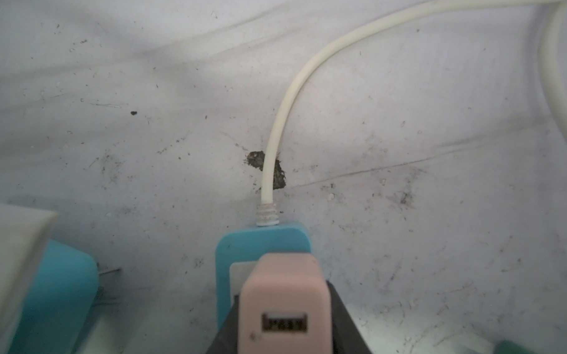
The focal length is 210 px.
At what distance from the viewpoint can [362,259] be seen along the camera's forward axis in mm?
127

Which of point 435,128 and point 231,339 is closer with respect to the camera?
point 231,339

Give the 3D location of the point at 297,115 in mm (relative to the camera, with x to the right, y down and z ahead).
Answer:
(10, -40, 145)

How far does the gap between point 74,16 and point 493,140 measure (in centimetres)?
34.0

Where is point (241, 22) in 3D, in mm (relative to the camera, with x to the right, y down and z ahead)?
(-32, -113, 162)

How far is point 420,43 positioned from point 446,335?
16.8 cm

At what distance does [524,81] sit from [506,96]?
14 mm

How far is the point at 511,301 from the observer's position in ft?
0.37

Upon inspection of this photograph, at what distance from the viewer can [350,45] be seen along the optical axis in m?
0.15

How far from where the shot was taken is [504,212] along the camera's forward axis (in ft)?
0.39

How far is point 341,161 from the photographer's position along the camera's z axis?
0.14 meters

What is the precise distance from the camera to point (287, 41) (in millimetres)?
154

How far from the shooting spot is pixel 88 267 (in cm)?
12.3

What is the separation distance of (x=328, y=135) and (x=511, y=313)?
0.444 ft

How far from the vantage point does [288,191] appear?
0.14 metres

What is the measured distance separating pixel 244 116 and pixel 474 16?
0.545 feet

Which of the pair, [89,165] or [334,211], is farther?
[89,165]

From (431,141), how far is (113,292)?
9.06 inches

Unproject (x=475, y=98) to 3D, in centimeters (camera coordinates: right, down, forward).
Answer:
(12.1, -4.6, 13.0)

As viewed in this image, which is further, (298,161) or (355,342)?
(298,161)

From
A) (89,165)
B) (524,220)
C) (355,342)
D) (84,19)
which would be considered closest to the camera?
(355,342)

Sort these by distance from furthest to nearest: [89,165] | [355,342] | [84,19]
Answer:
[84,19]
[89,165]
[355,342]

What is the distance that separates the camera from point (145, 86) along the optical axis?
0.17 m
